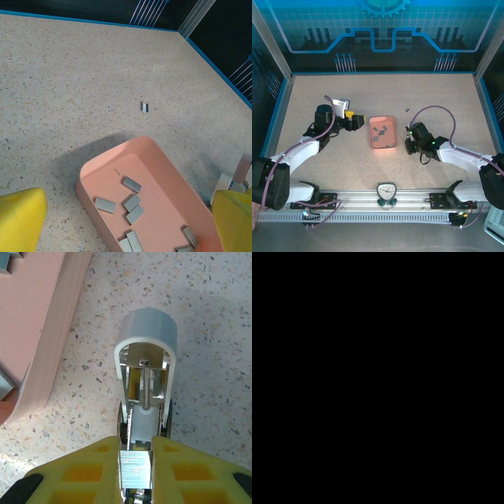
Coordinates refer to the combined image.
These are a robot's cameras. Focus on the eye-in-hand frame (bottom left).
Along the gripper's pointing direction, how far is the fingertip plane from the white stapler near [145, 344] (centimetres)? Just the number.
0.9

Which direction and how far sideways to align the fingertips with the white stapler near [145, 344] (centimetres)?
right 0.3

